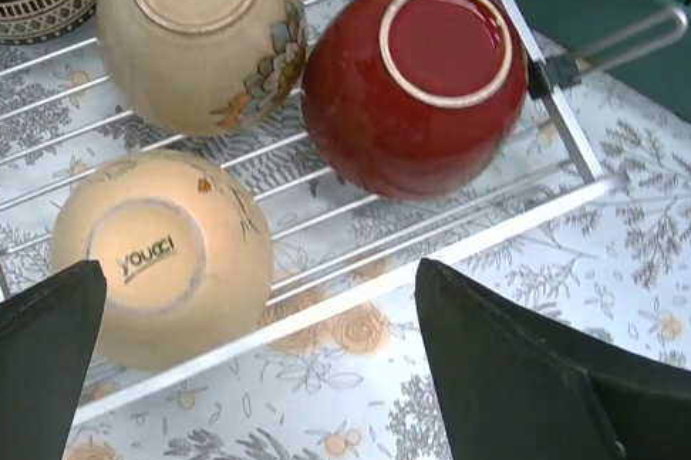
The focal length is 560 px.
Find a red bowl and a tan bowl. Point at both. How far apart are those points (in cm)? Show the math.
Red bowl: at (415, 75), depth ≈ 24.2 cm
Tan bowl: at (175, 232), depth ≈ 22.8 cm
Gap across the image ≈ 12.2 cm
Depth gap = 24.2 − 22.8 = 1.4 cm
Total distance = √(gap across the image² + depth gap²) = √(12.2² + 1.4²) = 12.3 cm
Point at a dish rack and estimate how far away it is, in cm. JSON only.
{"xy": [516, 196], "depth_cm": 34.6}
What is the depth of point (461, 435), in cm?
11.5
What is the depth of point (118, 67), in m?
0.267
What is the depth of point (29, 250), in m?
0.331
